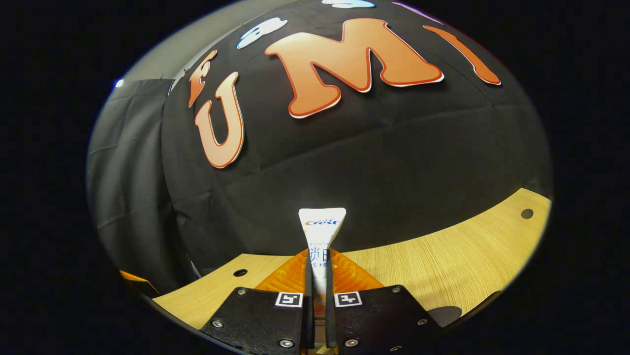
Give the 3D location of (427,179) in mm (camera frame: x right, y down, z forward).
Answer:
(216, -6, 251)

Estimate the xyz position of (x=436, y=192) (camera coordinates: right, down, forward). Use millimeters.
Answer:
(244, 23, 250)

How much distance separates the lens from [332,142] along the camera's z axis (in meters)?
0.295

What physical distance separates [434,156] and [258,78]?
456mm

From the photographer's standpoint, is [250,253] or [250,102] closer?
[250,102]

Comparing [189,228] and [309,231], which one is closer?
[309,231]

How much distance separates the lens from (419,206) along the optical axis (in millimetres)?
271

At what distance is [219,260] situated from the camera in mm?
504

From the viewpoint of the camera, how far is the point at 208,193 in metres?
0.494

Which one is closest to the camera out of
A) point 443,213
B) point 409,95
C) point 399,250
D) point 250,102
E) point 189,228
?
point 409,95

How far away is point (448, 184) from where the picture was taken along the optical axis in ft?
0.774

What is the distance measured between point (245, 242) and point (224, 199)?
0.617 feet

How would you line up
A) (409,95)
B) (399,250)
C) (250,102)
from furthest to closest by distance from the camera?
(250,102)
(399,250)
(409,95)

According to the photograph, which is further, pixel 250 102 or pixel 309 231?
pixel 250 102

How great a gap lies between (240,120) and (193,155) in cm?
31.8

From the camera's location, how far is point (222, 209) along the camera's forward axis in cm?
48.1

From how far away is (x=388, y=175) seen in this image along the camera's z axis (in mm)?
278

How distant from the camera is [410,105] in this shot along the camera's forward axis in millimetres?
220

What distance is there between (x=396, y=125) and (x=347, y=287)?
28.5cm

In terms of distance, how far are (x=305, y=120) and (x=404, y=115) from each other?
196mm

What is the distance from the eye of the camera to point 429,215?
267 mm

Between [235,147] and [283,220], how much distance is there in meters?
0.260

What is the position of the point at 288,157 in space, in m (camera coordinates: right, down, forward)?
(-0.062, -0.061, 0.337)
